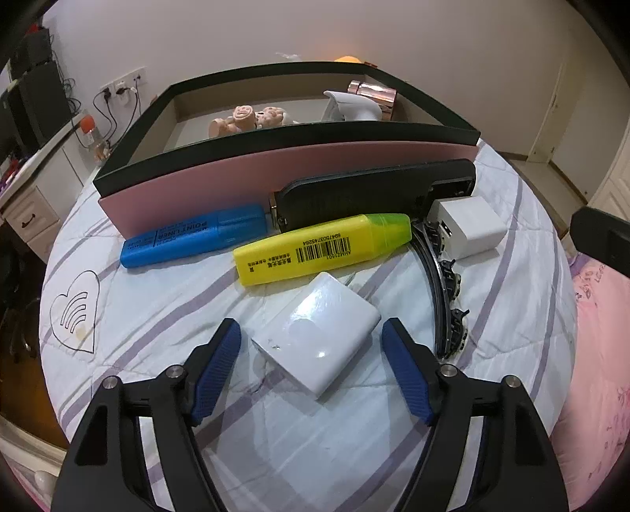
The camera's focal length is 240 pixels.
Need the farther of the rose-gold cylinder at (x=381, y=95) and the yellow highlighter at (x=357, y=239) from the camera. the rose-gold cylinder
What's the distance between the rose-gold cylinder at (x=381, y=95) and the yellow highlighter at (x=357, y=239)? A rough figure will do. 7in
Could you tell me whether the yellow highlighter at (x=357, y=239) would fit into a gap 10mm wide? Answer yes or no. no
